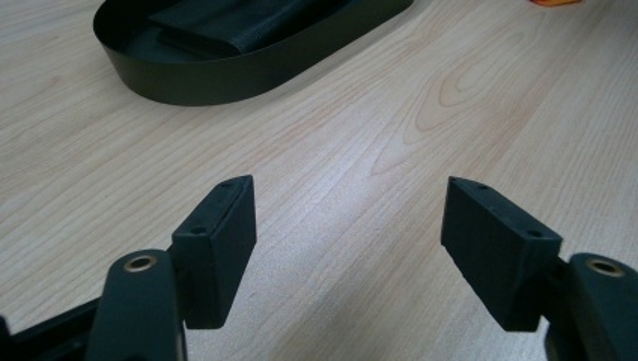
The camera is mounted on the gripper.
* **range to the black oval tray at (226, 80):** 0.20 m
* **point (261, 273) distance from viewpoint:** 0.14 m
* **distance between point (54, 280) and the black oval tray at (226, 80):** 0.13 m
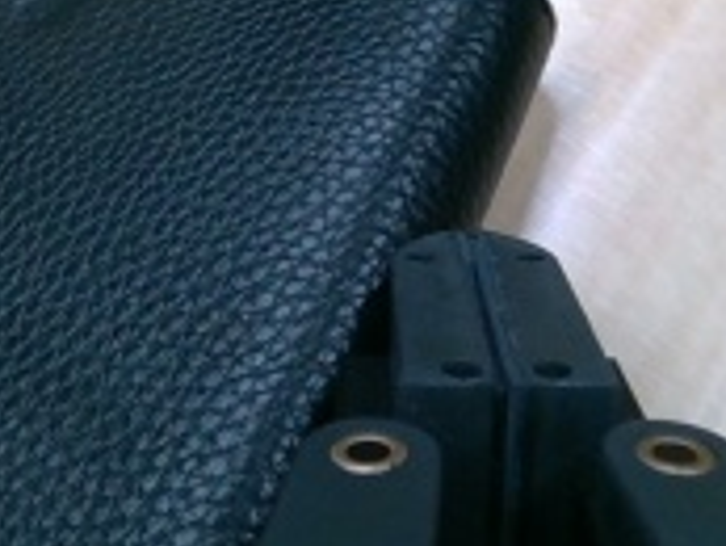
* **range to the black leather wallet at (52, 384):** 0.09 m
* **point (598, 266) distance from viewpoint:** 0.12 m
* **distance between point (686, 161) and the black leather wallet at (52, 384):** 0.09 m
